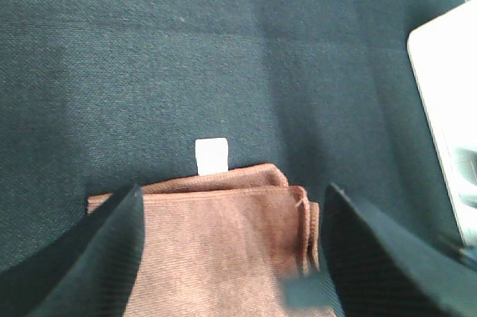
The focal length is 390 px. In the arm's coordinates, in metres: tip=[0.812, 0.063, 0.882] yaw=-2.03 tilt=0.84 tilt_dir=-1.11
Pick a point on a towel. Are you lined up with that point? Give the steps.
Towel: at (218, 231)
Going straight down, the gripper lands at: (89, 214)
Error right in the image ≈ 0.090 m
Error up in the image ≈ -0.011 m
Image right, in the arm's axes = (cos(yaw), sin(yaw)) = (cos(-2.03), sin(-2.03)) = (-0.443, -0.896)
Image up, in the arm's axes = (-sin(yaw), cos(yaw)) = (0.896, -0.443)
Move = error right · image right + error up · image up = 0.090 · (-0.443, -0.896) + (-0.011) · (0.896, -0.443) = (-0.050, -0.076) m
New position = tip + move = (0.812, 0.063) + (-0.050, -0.076) = (0.762, -0.013) m
Distance to move = √((-0.050)² + (-0.076)²) = 0.091 m
Lined up (within 0.02 m)? 0.091 ≥ 0.02, so no
